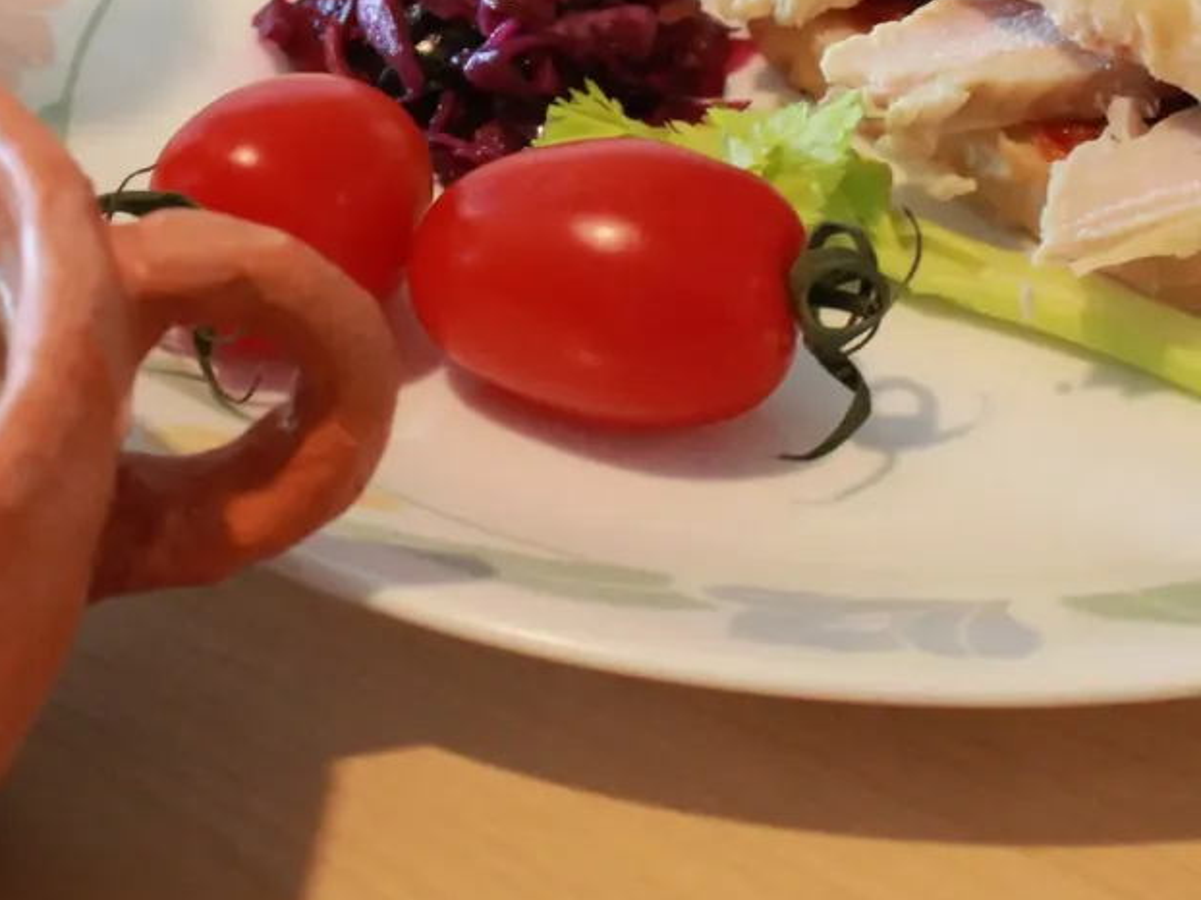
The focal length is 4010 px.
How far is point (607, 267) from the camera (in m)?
0.403
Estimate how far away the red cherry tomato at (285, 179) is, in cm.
42.3
